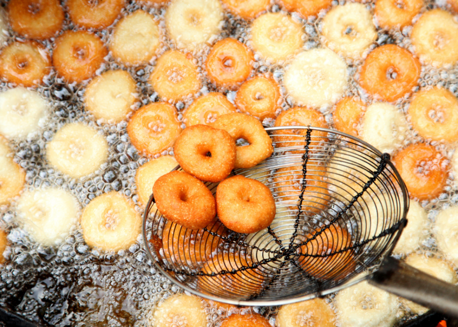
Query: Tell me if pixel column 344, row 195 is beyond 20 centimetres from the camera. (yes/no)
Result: Yes.
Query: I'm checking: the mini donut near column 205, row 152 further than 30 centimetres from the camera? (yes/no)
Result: Yes.
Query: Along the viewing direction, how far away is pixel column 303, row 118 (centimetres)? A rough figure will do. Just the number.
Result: 44
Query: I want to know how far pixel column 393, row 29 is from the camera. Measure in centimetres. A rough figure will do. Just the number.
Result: 46
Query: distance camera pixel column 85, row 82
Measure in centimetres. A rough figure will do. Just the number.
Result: 47
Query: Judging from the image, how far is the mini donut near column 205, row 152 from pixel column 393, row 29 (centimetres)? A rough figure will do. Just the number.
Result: 21
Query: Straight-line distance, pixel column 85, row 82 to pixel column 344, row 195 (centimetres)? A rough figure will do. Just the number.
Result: 25
